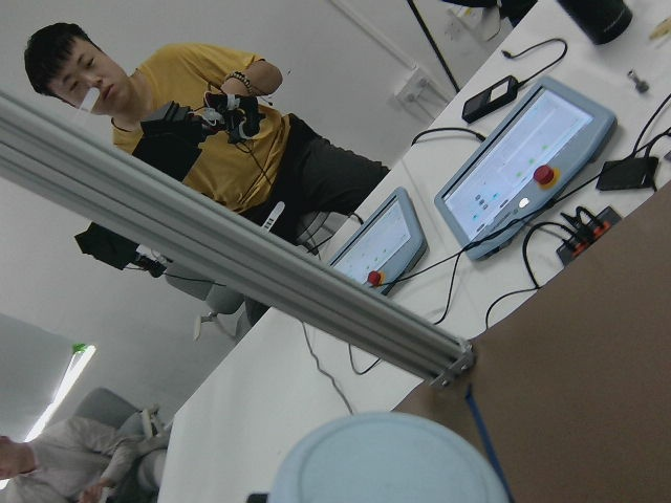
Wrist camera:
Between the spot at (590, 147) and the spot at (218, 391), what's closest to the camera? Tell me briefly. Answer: The spot at (590, 147), I think.
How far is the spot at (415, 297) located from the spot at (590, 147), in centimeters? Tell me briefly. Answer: They're about 36.8 cm apart.
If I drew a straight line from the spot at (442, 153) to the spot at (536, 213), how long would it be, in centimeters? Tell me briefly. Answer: 35.9 cm
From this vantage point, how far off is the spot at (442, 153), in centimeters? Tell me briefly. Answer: It's about 105.5 cm away.
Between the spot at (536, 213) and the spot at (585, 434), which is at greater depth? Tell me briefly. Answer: My answer is the spot at (536, 213).
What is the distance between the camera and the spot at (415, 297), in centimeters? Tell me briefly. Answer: Around 87.3 cm.
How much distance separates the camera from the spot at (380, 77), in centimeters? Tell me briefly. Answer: It's 227.9 cm away.
